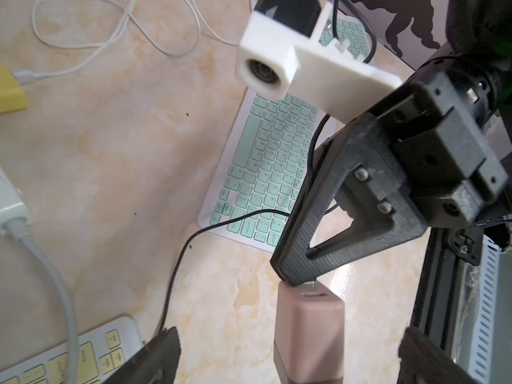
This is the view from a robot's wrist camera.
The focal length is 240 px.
From the hand's current position, the mint keyboard located at (266, 160) is to the left.
In the eye-in-hand camera, the up/down gap between the gripper's aim and the small pink charger block located at (308, 351) is 1.2 cm down.
Looking down the gripper's axis, the fingertips are behind the mint keyboard located at (266, 160) by 27.0 cm.
